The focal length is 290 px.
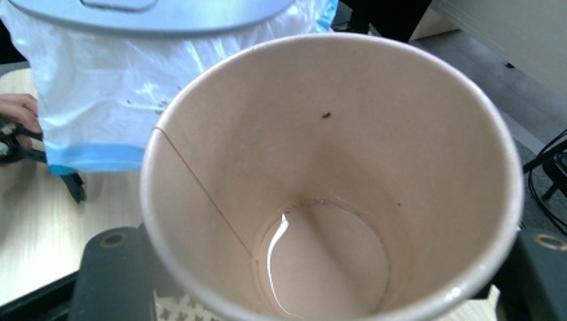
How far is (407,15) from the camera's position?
1.260 m

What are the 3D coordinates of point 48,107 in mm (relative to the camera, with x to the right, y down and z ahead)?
(-151, -34, 186)

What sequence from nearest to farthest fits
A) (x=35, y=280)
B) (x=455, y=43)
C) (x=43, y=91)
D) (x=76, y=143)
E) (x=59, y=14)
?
(x=59, y=14) → (x=43, y=91) → (x=76, y=143) → (x=35, y=280) → (x=455, y=43)

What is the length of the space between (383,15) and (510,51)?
0.601 meters

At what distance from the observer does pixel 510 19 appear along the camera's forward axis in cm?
129.7

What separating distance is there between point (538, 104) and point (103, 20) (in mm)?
2057

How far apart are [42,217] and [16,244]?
0.034 m

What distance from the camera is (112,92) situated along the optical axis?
0.179m

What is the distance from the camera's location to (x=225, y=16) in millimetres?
156

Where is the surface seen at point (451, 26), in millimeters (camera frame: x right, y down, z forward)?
(1106, -881, 1896)

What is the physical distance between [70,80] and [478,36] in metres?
1.782

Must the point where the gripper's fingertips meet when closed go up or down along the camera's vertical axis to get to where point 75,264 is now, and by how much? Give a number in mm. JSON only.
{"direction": "down", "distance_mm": 105}

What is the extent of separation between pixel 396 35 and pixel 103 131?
143.8cm

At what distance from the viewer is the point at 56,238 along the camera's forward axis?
0.324 meters

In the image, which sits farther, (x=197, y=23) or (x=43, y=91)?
(x=43, y=91)

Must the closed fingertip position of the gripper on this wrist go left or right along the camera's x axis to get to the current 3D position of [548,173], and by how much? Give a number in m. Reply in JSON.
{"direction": "right", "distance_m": 0.727}

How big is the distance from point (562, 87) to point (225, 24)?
158.2 cm

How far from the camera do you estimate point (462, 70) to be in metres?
1.710

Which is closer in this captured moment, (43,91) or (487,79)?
(43,91)

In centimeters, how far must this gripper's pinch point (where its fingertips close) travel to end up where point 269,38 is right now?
10.0

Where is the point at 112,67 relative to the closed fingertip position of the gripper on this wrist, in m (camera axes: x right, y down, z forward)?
(-0.109, -0.061, 0.057)

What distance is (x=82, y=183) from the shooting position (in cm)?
34.5

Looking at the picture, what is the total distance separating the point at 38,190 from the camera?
0.357 metres

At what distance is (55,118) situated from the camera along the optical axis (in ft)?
0.622

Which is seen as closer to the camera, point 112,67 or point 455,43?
point 112,67

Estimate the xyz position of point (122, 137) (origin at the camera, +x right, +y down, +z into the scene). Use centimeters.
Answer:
(-10.8, -1.5, 19.5)

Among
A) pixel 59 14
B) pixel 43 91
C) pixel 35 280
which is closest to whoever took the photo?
pixel 59 14
